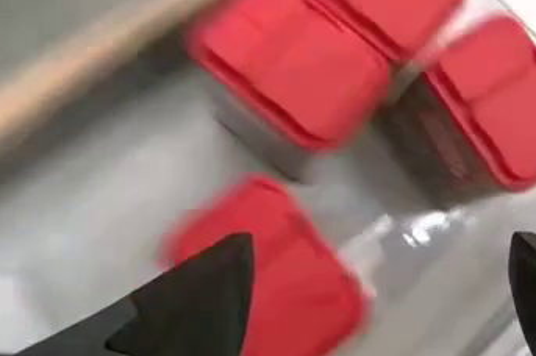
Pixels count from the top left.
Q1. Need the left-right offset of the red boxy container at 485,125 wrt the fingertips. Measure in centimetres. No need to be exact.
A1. Right by 4 cm.

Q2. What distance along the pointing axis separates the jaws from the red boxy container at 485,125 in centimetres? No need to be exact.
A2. Approx. 9 cm.

